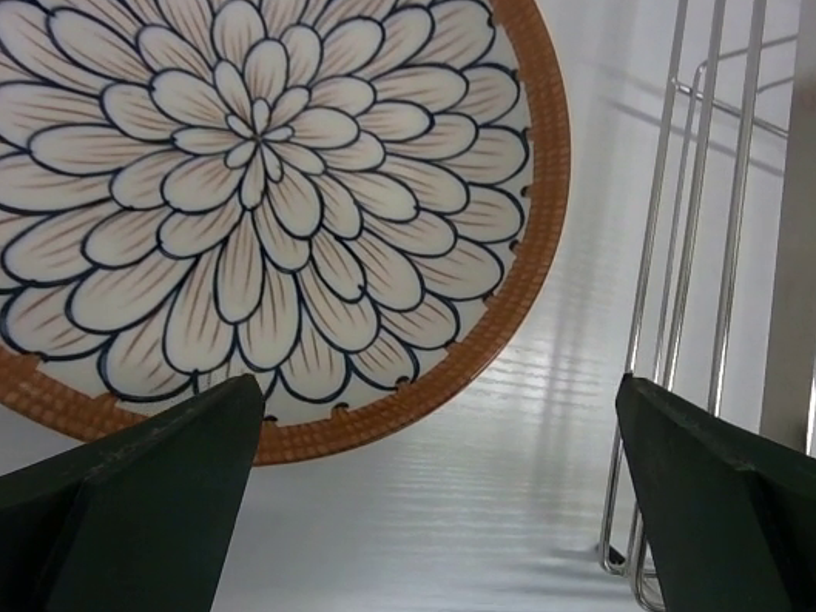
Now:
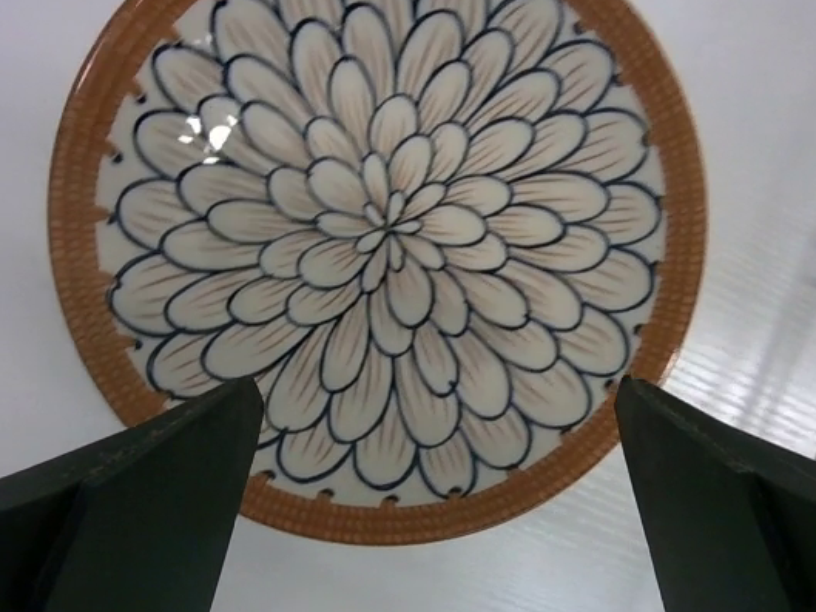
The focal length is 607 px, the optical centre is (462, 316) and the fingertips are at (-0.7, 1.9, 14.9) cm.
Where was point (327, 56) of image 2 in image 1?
out of view
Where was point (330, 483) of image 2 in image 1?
[268, 410]
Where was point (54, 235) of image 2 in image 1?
out of view
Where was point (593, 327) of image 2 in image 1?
[481, 202]
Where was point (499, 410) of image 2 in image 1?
[415, 300]
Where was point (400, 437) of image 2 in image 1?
[324, 350]
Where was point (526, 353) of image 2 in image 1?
[425, 242]
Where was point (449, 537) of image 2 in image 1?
[415, 419]
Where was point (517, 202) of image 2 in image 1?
[382, 99]
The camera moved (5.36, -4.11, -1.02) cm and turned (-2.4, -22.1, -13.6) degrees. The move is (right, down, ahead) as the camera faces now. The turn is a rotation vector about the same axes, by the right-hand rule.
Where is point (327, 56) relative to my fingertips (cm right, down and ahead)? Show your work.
Same point in image 1: out of view, so can't triangulate
Depth ≈ 20.9 cm
Right of the camera ≈ -4.7 cm
Down from the camera ≈ -9.1 cm
Offset = (right, down, depth) - fingertips = (-4.7, -9.1, 20.9) - (-0.7, 1.9, 14.9) = (-4.0, -11.0, 6.0) cm
Is that point where the fingertips would close? no
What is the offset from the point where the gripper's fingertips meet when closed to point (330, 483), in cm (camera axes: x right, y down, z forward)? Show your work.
Same point in image 1: (268, 410)
Lens distortion: small
Corrected for the turn = (268, 410) rotated by (2.4, 22.1, 13.6) degrees = (494, 361)
Shift in x = 494 - 330 = 164 px
Pixels from centre = 494 - 462 = 32 px
Depth = (focal length · move right - pixels from centre · move ahead) / shift = (607 · 5.36 - 32 · (-1.02)) / 164 = (3253.52 - (-32.64)) / 164 = 3286.16 / 164 = 20.0 cm
Right of the camera = (x - centre x) · depth / focal length = (330 - 462) · 20.0 / 607 = -4.3 cm
Down from the camera = (y - centre y) · depth / focal length = (483 - 316) · 20.0 / 607 = 5.5 cm
Offset = (right, down, depth) - fingertips = (-4.3, 5.5, 20.0) - (-0.7, 1.9, 14.9) = (-3.6, 3.6, 5.1) cm
Is that point where the fingertips would close? no
